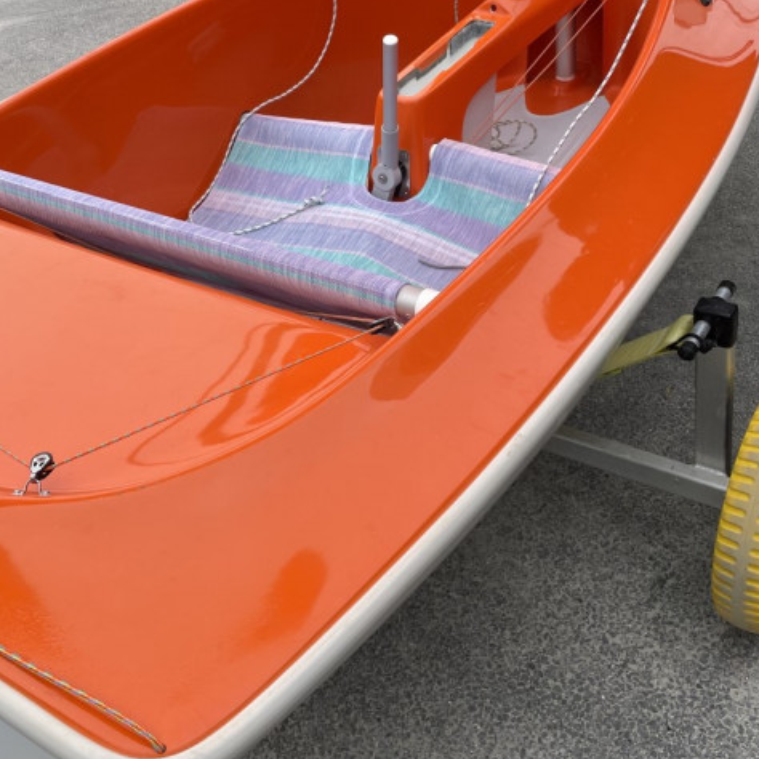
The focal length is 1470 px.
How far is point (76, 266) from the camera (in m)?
2.314
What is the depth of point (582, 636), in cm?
234.4
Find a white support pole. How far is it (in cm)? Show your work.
Position in the image: (388, 125)
Opposite edges: (386, 197), (391, 36)
Span in pixels = sqrt((391 - 386)^2 + (197 - 36)^2) = 161 px
Actual span ≈ 30.1 cm
Depth = focal length * actual span / span in pixels = 1470 * 30.1 / 161 = 274.8 cm
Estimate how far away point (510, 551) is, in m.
2.487
